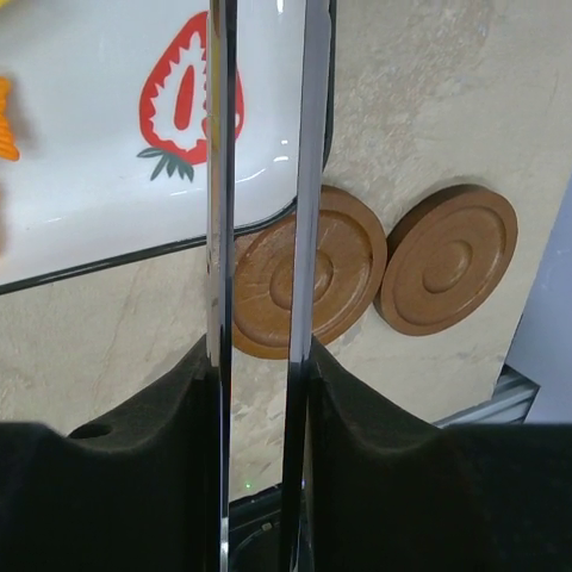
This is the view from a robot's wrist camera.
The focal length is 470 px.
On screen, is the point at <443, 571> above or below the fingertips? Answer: below
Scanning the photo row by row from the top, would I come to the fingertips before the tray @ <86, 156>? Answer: no
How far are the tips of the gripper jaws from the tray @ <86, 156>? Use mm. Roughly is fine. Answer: 111
